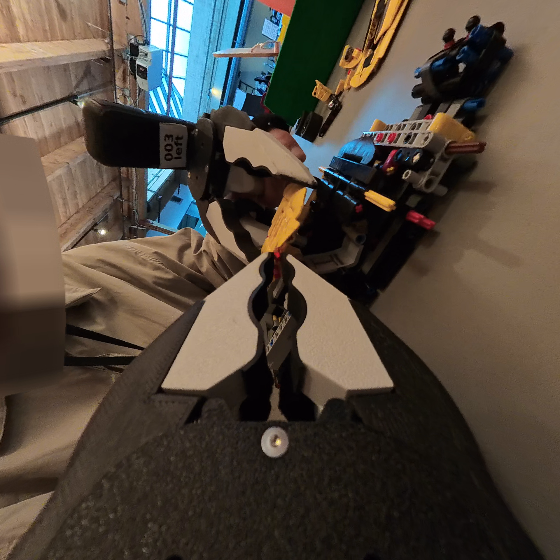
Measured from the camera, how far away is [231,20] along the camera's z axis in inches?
186.65

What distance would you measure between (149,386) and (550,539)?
114 millimetres

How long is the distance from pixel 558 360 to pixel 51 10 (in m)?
5.165

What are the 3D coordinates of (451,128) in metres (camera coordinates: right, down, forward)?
(0.080, -0.071, 0.110)

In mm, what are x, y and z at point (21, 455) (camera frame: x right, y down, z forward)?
(-288, 195, 262)

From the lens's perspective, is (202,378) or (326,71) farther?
(326,71)

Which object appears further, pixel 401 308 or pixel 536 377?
pixel 401 308

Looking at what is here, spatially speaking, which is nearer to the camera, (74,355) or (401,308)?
(401,308)

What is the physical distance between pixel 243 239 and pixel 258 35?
6803 mm

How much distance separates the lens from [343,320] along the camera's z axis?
8.6 cm

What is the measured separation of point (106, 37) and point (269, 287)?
5.826m

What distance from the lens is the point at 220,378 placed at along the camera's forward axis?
0.066m

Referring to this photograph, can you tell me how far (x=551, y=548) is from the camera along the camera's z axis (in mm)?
62

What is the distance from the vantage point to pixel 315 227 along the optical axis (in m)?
0.151

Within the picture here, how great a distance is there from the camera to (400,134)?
12.5 centimetres

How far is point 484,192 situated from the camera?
10.6 centimetres

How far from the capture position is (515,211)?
93 millimetres

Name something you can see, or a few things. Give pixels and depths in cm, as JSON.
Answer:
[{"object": "green board", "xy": [312, 45], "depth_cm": 41.6}, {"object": "yellow block", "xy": [288, 212], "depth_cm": 15.2}]
